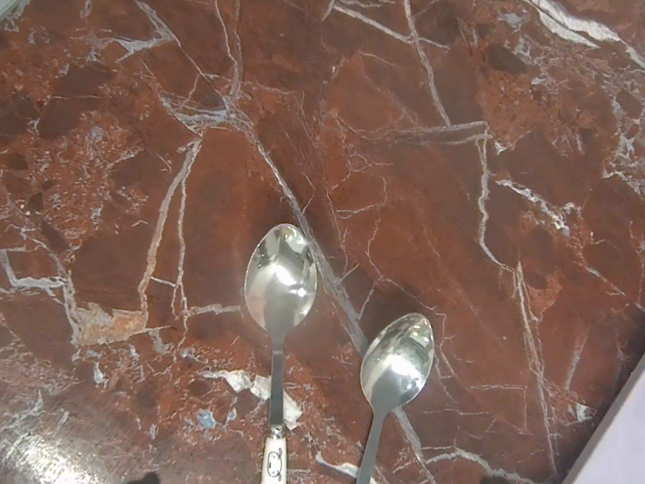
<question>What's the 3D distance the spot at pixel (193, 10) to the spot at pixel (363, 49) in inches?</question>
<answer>3.7 inches</answer>
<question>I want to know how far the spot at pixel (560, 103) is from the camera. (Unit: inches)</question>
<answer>11.3 inches</answer>
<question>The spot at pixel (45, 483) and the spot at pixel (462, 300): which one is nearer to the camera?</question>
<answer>the spot at pixel (45, 483)</answer>
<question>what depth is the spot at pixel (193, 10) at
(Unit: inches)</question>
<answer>9.6 inches</answer>
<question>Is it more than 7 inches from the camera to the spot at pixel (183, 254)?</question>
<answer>yes</answer>
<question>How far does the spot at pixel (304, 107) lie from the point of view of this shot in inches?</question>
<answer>9.9 inches</answer>
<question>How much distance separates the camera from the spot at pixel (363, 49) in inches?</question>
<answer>10.3 inches</answer>
